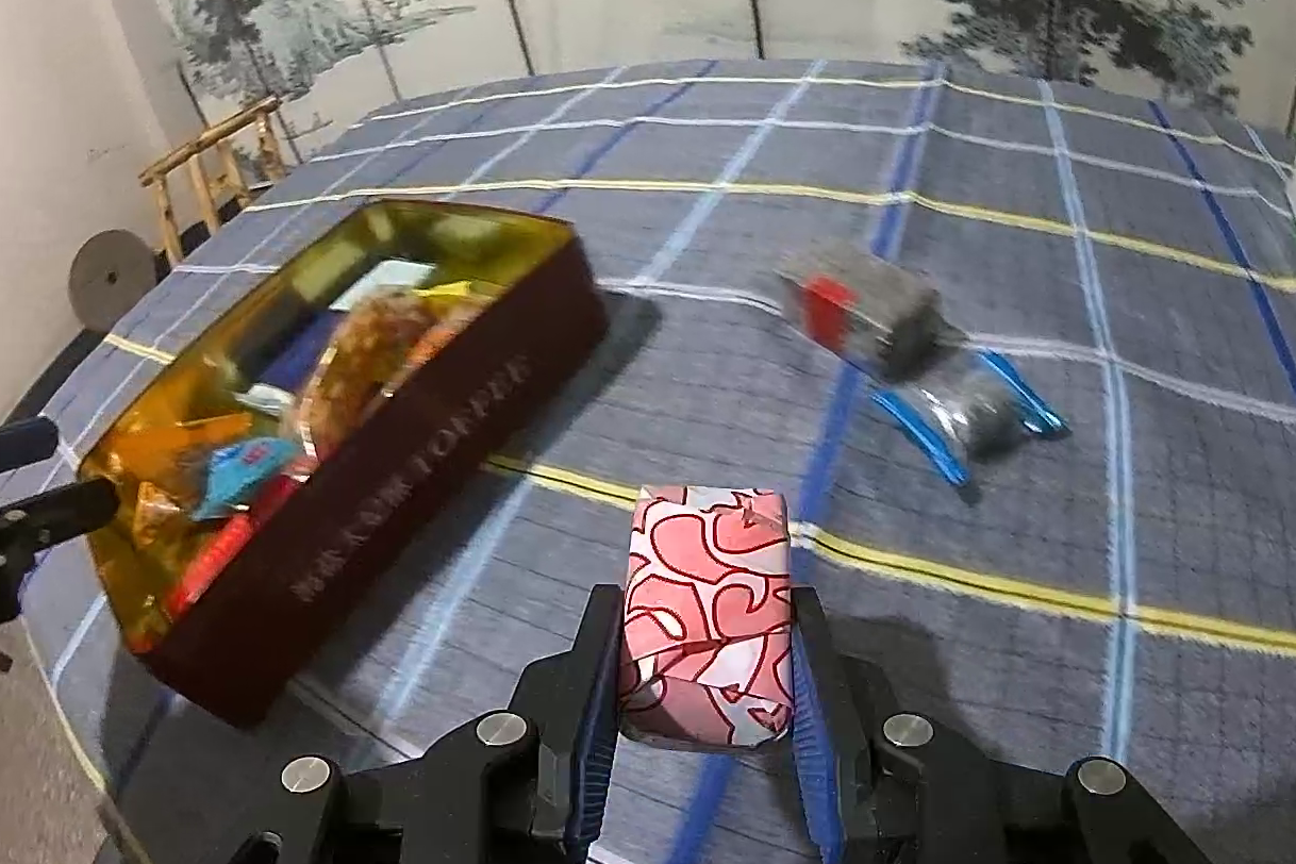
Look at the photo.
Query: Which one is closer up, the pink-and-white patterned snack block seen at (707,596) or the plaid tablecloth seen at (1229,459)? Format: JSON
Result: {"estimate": "pink-and-white patterned snack block"}
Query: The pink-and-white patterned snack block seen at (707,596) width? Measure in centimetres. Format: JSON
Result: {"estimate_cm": 2.9}
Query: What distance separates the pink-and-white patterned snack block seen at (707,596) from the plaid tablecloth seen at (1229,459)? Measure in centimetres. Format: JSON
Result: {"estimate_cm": 20.8}
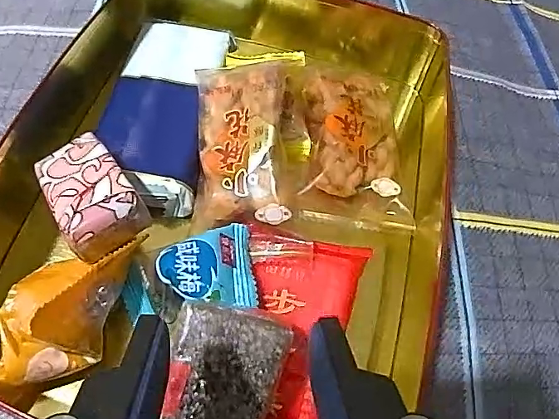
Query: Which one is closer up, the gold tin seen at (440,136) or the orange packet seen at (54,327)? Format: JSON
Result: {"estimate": "orange packet"}
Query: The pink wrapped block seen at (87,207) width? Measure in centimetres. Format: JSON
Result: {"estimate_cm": 3.2}
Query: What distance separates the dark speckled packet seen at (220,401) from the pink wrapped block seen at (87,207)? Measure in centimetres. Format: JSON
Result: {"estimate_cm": 8.6}
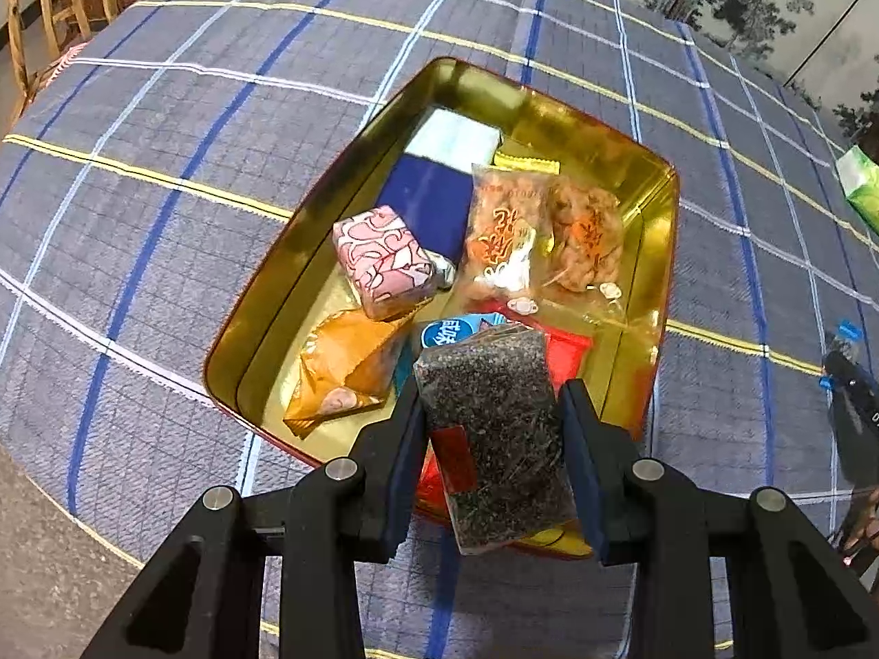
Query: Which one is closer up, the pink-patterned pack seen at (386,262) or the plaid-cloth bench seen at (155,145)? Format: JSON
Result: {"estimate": "pink-patterned pack"}
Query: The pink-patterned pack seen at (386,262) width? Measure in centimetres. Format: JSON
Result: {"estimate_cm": 3.4}
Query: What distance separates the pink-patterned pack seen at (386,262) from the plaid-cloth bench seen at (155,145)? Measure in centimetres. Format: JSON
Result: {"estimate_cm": 21.3}
